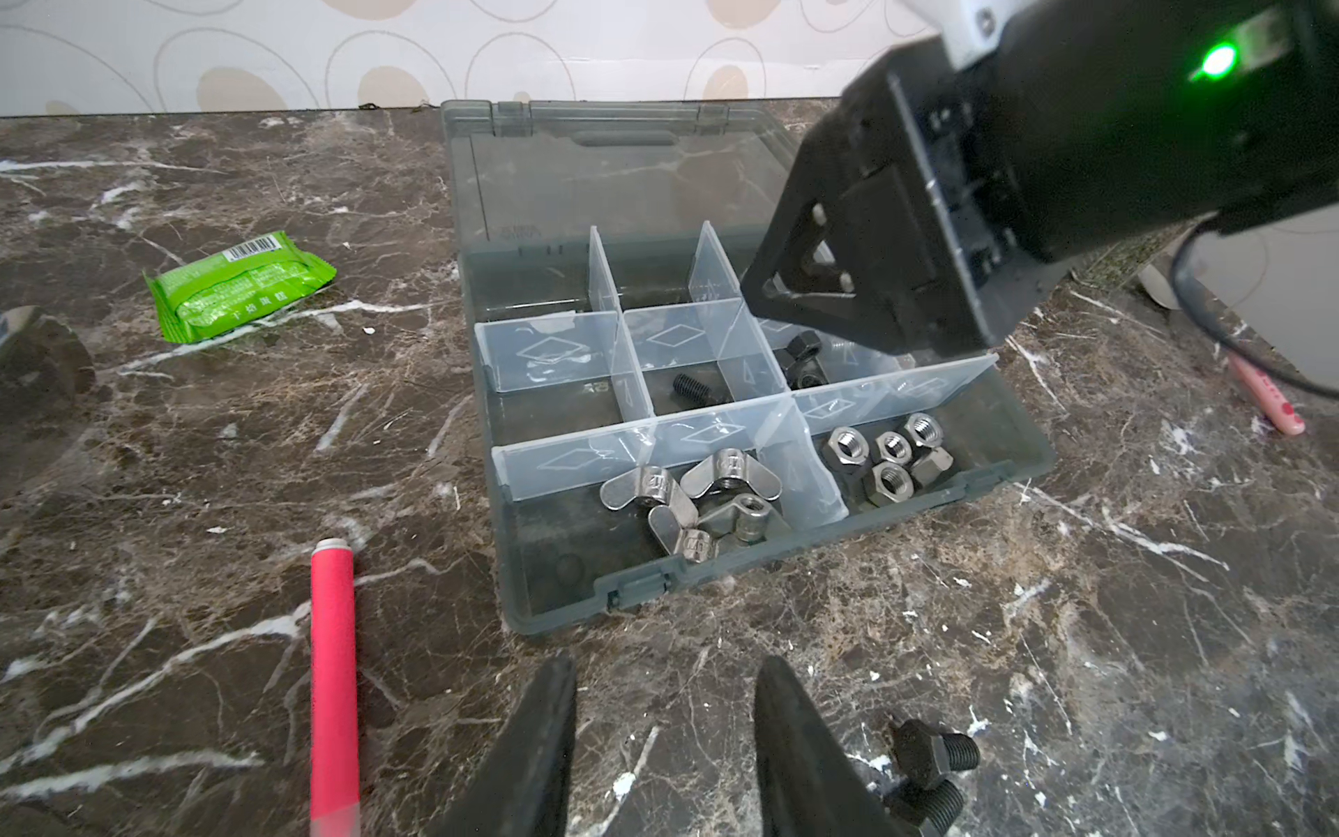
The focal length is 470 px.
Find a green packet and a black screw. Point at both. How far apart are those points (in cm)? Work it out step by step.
Green packet: at (262, 274), depth ≈ 26.7 cm
Black screw: at (690, 388), depth ≈ 29.2 cm
Offset in the image plane ≈ 25.2 cm
Depth offset = 29.2 − 26.7 = 2.5 cm
Straight-line distance = √(offset in the image plane² + depth offset²) = √(25.2² + 2.5²) = 25.3 cm
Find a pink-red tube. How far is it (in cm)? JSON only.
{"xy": [332, 559], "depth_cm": 20.7}
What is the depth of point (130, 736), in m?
0.179
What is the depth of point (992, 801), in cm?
21.8
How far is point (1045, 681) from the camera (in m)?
0.249
